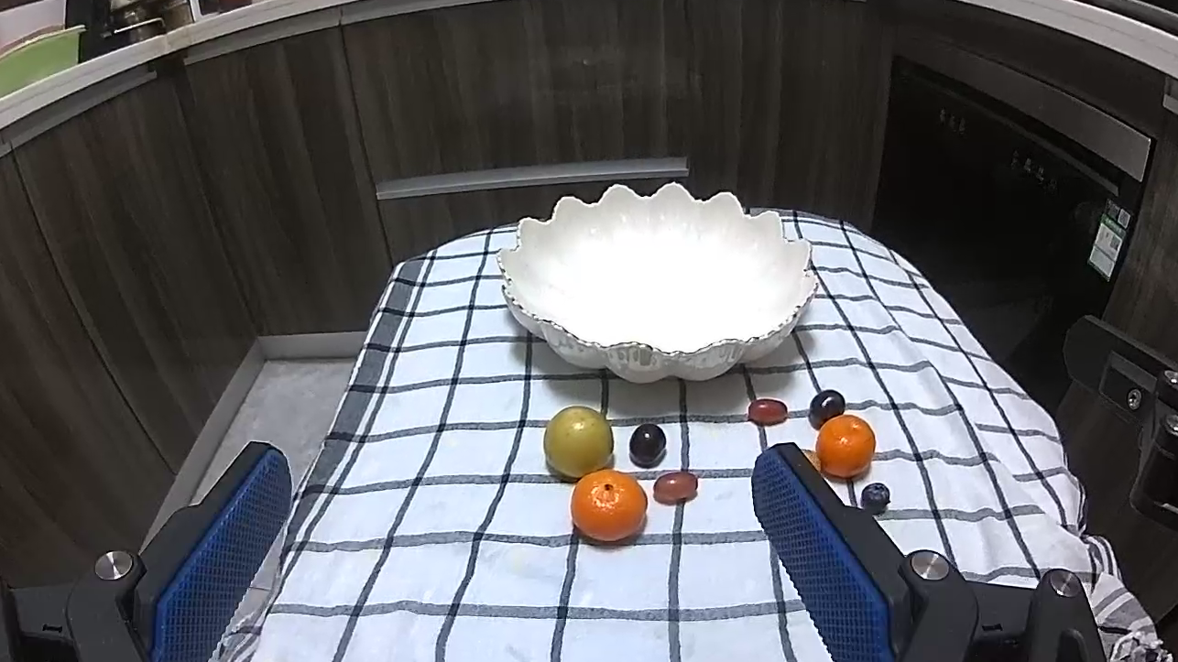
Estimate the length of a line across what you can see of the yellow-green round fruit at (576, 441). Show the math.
Real span ~ 4.7 cm
Edge pixels: (545, 456), (610, 426)
Span in the image = sqrt((610 - 545)**2 + (456 - 426)**2) = 72 px
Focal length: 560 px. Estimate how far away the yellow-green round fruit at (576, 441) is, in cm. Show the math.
Depth = focal length * real span / span in the image = 560 * 4.7 / 72 = 36.6 cm
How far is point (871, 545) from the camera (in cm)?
7.0
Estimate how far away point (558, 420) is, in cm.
36.4
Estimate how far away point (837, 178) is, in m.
0.975
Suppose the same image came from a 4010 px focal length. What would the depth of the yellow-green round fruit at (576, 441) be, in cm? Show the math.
Depth = focal length * real span / span in the image = 4010 * 4.7 / 72 = 261.8 cm
